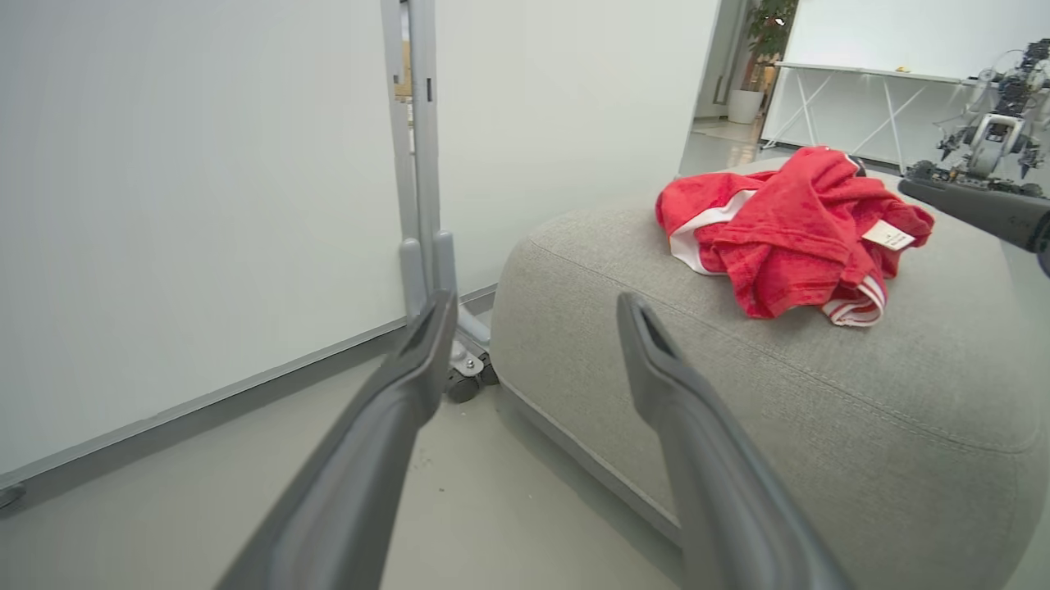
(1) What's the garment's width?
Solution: 201 mm
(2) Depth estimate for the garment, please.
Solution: 347 mm
